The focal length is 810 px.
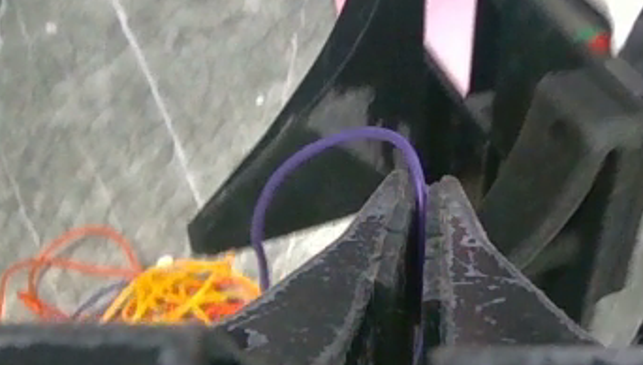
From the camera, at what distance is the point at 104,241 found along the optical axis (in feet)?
1.329

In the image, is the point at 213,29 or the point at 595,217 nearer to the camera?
the point at 595,217

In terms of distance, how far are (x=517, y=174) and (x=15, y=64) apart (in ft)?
1.039

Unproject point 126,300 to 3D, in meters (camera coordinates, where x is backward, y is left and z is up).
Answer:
(-0.395, 0.086, -0.052)

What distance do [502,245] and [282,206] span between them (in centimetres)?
10.2

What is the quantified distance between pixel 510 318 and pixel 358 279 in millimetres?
20

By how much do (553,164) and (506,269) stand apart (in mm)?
66

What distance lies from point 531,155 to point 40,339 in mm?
137

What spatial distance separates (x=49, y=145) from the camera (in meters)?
0.411

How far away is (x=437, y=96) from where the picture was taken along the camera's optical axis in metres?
0.249

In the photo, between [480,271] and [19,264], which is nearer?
[480,271]

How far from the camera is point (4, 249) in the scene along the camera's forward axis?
39.3cm

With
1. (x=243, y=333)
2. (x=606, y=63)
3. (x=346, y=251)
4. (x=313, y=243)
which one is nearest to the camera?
(x=243, y=333)

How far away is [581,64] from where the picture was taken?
163 millimetres

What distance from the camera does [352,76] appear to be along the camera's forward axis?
23.8cm

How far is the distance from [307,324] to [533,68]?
122 mm

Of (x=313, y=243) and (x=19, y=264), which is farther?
(x=313, y=243)

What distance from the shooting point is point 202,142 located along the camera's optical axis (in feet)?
1.416

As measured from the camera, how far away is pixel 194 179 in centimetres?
42.5

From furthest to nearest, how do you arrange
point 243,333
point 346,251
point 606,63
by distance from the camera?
1. point 606,63
2. point 346,251
3. point 243,333

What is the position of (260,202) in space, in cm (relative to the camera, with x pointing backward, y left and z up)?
(-25.3, 1.7, -0.5)

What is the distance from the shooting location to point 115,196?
1.353 ft

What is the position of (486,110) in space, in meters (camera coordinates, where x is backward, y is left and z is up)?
(-0.227, -0.047, 0.020)
